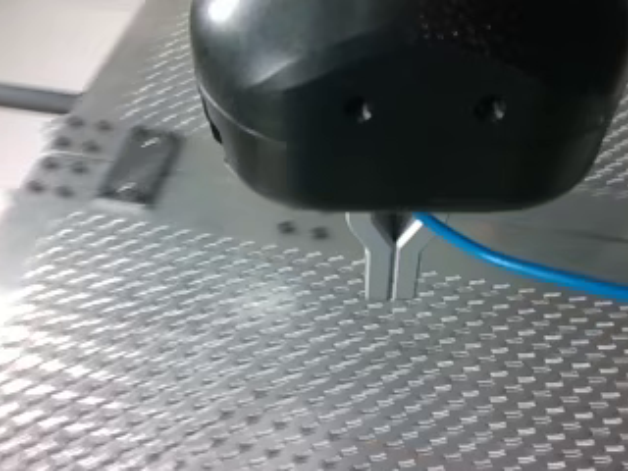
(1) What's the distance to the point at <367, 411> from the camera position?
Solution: 16.8 inches
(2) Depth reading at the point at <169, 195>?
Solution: 22.2 inches
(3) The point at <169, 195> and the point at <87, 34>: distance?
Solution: 12.6 inches
